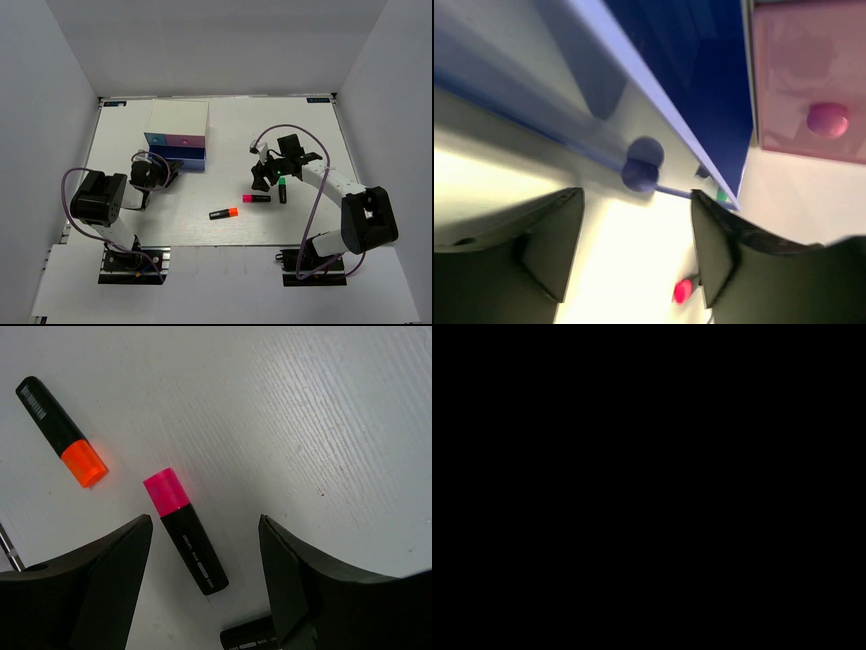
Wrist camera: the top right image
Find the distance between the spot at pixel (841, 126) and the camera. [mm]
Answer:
Around 138 mm
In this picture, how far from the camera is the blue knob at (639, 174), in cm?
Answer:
Around 13.0 cm
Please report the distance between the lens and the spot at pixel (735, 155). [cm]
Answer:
Around 22.7 cm
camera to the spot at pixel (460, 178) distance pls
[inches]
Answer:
Around 3.8 in
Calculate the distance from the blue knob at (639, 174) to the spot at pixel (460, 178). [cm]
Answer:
Around 7.3 cm
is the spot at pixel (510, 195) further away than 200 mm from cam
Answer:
No
